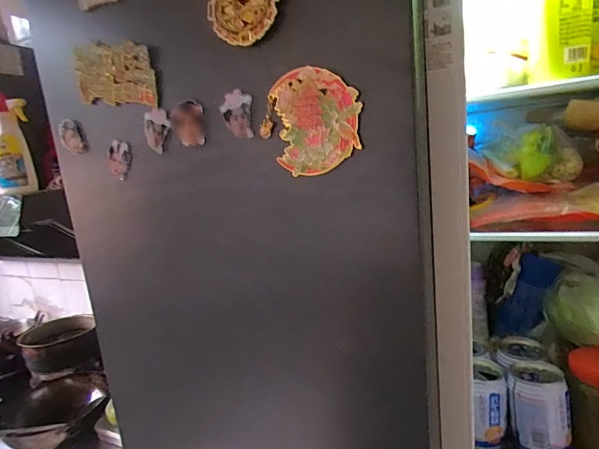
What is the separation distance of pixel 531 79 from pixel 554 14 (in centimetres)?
6.4

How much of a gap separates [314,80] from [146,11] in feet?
0.696

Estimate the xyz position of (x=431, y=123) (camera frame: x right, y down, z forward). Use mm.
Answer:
(113, -87, 331)

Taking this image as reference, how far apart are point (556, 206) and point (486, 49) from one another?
204 millimetres

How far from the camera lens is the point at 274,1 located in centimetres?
27.9

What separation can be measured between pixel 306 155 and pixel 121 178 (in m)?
0.208

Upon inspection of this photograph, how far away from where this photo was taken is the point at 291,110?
295 mm

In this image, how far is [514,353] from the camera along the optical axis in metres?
0.537

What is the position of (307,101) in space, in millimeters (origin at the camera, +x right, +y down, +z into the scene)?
(6, -92, 288)

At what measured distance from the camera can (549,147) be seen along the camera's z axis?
47.5 centimetres

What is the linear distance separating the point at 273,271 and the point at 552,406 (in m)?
0.391

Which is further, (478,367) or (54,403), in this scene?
(54,403)

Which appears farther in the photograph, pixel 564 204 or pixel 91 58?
pixel 564 204

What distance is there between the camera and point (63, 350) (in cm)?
125.5

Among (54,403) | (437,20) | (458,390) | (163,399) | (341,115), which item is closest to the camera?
(341,115)

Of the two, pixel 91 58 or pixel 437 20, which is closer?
pixel 437 20

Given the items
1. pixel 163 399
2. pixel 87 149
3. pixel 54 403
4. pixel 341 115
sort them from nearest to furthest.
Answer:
pixel 341 115
pixel 87 149
pixel 163 399
pixel 54 403

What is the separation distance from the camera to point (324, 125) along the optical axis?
0.284 meters

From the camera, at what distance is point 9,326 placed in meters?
1.542

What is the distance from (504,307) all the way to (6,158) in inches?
49.60

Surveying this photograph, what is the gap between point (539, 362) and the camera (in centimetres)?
48.7

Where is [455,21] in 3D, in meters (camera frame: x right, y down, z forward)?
(0.127, -0.165, 0.313)

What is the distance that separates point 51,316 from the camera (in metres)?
1.630
